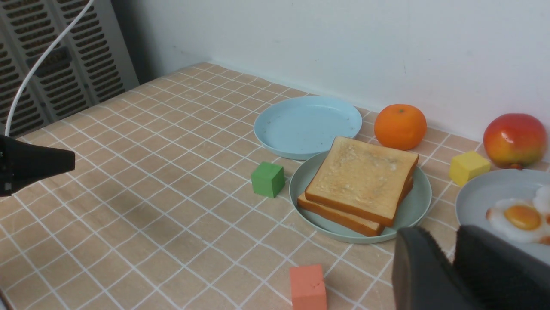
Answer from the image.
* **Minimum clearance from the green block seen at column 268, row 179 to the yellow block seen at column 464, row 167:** 229 millimetres
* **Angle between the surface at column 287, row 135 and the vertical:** 90°
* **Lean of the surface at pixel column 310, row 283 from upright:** 88°
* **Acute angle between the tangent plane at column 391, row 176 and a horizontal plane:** 9°
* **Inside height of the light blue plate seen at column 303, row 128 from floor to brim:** 14 millimetres
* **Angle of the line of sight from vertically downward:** 54°
